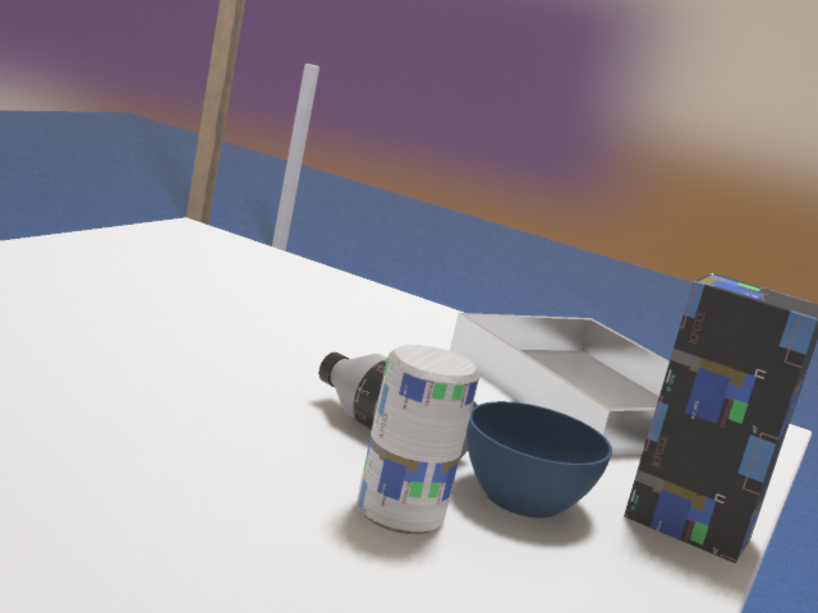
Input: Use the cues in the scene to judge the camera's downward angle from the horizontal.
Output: Approximately 16°.
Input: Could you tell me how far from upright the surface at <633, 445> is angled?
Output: Approximately 0°.
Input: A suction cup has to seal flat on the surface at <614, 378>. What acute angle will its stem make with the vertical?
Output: Approximately 1°.
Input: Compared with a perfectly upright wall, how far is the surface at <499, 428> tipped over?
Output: Approximately 18°.
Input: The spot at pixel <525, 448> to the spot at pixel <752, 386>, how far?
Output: Approximately 7.6 in.
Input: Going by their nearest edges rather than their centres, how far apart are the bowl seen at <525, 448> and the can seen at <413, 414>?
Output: Approximately 1.2 in.
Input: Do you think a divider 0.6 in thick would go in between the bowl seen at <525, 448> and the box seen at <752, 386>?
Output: Yes.
